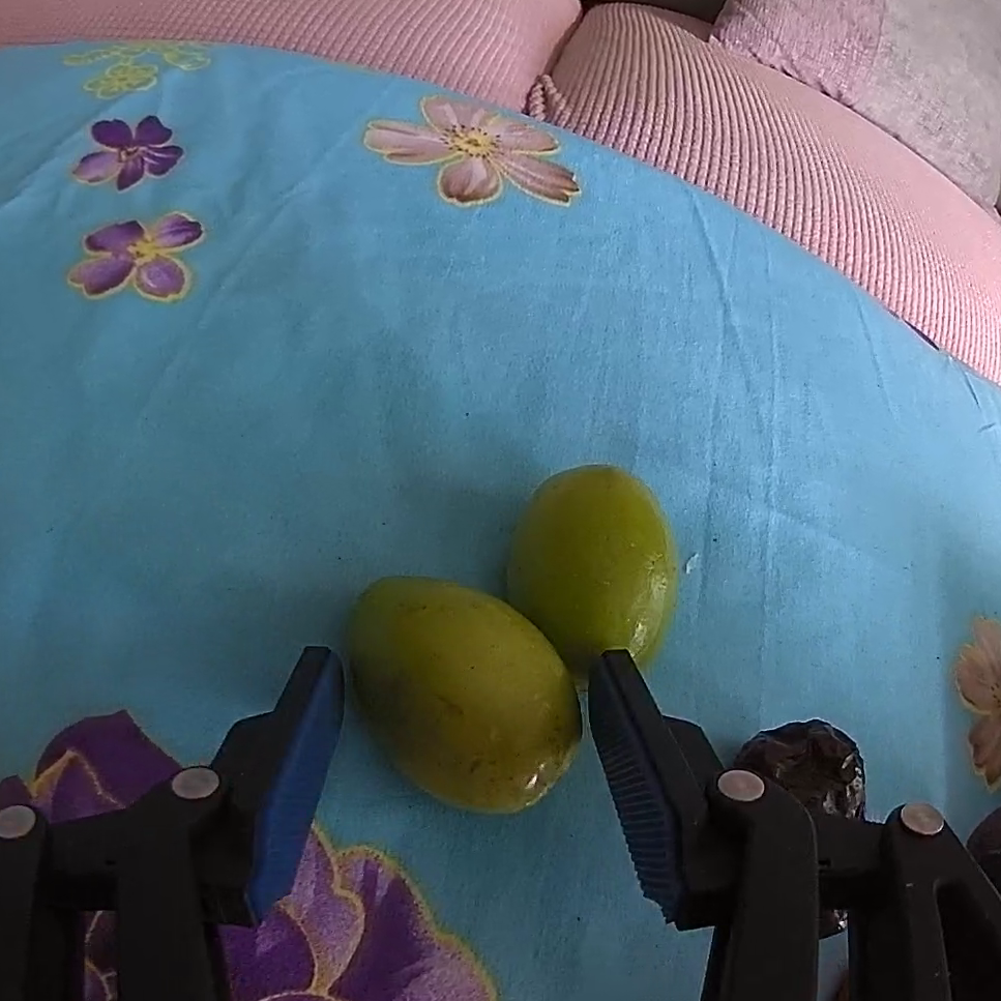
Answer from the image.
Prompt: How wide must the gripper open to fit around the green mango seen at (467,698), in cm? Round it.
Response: 4 centimetres wide.

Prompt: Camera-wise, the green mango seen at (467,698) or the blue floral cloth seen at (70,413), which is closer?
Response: Going with the green mango.

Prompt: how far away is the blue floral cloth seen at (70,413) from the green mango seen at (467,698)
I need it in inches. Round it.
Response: 5 inches

